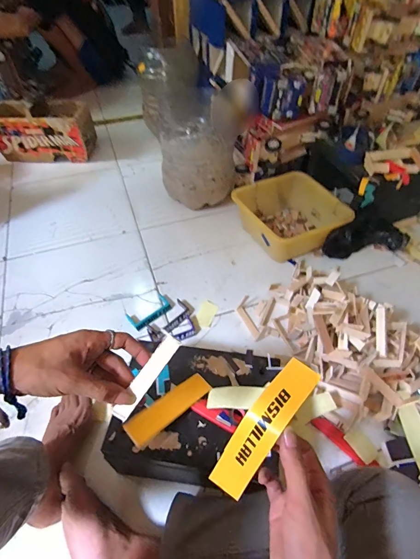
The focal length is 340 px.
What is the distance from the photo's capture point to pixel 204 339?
2.648ft

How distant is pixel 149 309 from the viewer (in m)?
0.860

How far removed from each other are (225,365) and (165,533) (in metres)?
0.267

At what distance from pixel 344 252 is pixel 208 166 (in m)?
0.467

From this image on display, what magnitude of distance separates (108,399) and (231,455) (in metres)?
0.154

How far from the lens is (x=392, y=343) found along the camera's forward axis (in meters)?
0.714

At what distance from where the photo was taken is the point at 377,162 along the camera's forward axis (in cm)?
89.5

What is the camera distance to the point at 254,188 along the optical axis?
1.006 meters

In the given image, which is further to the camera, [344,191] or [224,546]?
[344,191]

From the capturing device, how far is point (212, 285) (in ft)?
3.012

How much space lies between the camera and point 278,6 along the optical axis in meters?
1.122

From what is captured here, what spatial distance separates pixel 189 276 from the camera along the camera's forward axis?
3.081 feet

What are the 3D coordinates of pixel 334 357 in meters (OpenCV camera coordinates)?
(0.267, 0.168, 0.724)

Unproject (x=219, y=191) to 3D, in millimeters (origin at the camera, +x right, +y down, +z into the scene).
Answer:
(30, -284, 1077)

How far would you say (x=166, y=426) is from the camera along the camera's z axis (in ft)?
1.779

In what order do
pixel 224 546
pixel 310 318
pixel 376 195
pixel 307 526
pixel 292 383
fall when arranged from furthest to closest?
pixel 376 195 > pixel 310 318 > pixel 224 546 > pixel 292 383 > pixel 307 526

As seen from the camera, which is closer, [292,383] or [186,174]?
[292,383]

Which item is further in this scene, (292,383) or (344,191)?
(344,191)

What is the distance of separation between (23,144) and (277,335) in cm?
117.6

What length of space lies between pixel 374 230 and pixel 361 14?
609mm

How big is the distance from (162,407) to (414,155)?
0.898 metres

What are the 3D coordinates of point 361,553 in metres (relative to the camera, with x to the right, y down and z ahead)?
(0.181, 0.328, 0.401)

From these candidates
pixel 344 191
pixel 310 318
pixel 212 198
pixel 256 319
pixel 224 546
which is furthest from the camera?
pixel 344 191
